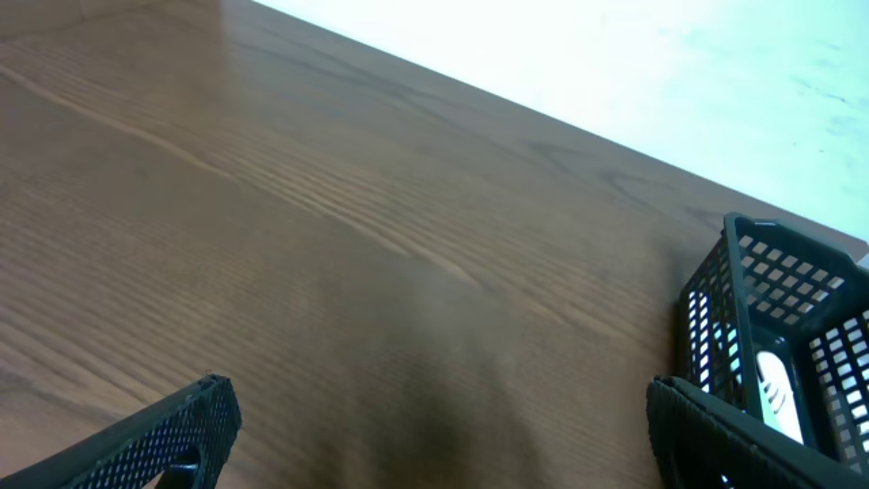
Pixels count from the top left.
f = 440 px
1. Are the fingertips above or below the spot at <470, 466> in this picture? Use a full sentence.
The fingertips appear above the spot at <470, 466> in the picture.
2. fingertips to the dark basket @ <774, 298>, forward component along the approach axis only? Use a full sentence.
The approach-axis offset between the TCP and the dark basket @ <774, 298> is 9.4 inches.
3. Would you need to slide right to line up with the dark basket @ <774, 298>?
yes
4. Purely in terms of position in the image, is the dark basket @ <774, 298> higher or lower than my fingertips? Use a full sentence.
The dark basket @ <774, 298> is higher in the image.
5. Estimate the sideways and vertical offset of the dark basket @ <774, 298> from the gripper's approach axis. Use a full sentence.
The in-plane displacement from the gripper axis to the dark basket @ <774, 298> amounts to 11.1 inches right and 5.1 inches down.
